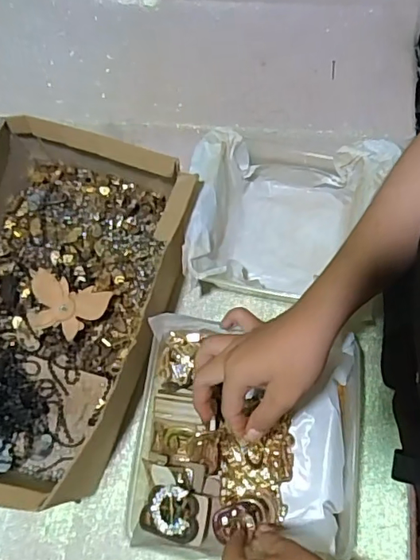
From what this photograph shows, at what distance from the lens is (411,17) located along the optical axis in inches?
24.35

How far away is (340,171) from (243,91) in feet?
0.620

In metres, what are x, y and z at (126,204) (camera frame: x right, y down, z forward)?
(-0.085, -0.082, 0.569)

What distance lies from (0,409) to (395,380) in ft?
1.199

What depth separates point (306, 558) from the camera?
1.201 feet

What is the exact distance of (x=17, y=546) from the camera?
532 mm

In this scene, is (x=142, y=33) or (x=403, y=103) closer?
(x=403, y=103)

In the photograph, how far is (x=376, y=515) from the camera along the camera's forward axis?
0.479 meters

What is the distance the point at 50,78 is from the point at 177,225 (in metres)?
0.319

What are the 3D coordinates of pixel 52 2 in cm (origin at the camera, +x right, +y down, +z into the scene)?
(-19.8, -36.2, 69.4)

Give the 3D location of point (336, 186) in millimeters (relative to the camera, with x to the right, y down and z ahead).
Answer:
(142, -104, 548)

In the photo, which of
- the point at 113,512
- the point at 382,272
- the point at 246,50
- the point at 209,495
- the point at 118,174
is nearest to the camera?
the point at 382,272

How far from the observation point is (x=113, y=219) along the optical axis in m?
0.563

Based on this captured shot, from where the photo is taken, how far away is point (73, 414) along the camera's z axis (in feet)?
1.794

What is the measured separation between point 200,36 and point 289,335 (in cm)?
45.7

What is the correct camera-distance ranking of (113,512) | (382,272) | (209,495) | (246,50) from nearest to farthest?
1. (382,272)
2. (209,495)
3. (113,512)
4. (246,50)

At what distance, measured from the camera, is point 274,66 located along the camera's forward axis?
0.638 metres

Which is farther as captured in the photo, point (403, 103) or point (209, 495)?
point (403, 103)

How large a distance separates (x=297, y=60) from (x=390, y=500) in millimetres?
516

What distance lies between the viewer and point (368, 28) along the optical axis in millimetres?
625

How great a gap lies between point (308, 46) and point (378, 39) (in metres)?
0.091

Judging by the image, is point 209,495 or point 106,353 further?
point 106,353

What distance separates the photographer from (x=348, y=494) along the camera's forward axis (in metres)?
0.466
